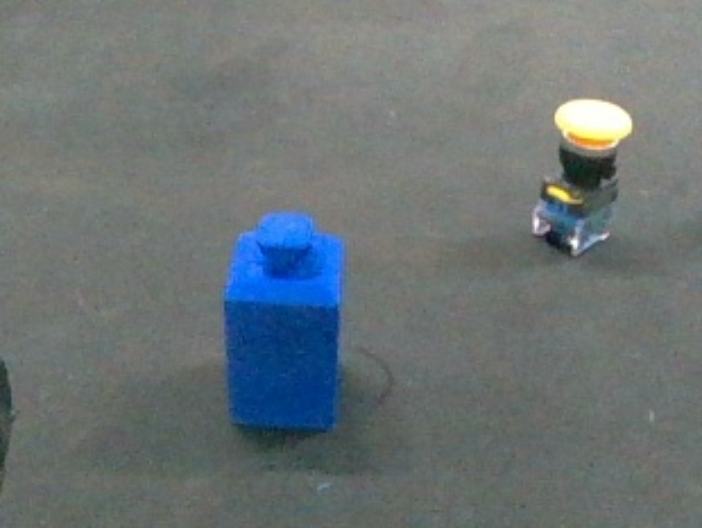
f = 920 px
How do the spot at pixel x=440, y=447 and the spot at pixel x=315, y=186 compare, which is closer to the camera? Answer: The spot at pixel x=440, y=447.
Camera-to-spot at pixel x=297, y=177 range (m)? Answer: 0.585 metres.
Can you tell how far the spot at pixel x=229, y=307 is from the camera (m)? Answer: 0.363 metres.
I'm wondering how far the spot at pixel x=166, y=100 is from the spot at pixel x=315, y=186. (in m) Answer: 0.169 metres.
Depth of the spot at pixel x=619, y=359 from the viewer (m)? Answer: 0.448 metres.
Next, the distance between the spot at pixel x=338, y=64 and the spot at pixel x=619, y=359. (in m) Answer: 0.387 metres.
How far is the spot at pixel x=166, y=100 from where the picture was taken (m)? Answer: 0.673 metres.
